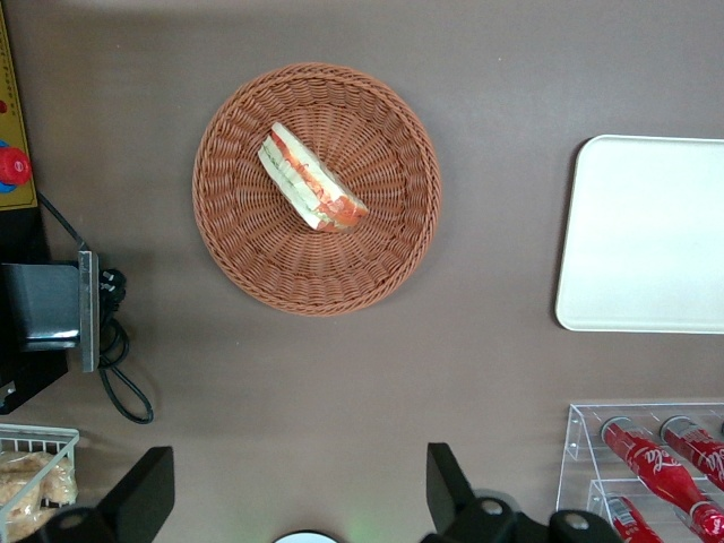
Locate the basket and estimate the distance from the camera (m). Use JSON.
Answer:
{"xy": [242, 261], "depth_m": 0.556}

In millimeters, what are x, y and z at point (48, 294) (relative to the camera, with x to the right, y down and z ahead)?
(-380, 21, 522)

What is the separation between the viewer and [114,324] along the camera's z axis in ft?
1.952

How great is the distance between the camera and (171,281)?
594mm

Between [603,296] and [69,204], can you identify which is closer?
[69,204]

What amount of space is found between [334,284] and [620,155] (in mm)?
412

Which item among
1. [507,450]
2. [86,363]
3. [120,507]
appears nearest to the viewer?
[120,507]

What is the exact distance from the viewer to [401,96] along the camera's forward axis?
54.8 centimetres

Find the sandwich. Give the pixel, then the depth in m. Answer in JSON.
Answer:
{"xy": [310, 179], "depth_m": 0.492}

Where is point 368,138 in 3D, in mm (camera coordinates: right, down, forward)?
(4, -173, 548)

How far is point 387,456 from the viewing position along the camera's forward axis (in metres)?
0.667

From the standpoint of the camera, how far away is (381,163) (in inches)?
21.93

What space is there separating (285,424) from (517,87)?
56.2cm

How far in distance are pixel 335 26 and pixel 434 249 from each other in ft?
0.995

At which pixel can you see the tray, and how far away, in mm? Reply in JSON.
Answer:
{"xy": [649, 232], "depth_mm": 598}

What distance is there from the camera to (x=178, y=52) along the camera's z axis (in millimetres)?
529

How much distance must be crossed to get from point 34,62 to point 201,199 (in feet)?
0.861

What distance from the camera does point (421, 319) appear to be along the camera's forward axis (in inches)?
24.32

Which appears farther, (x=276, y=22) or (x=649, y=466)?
(x=649, y=466)

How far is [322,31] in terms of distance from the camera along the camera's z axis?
0.528m
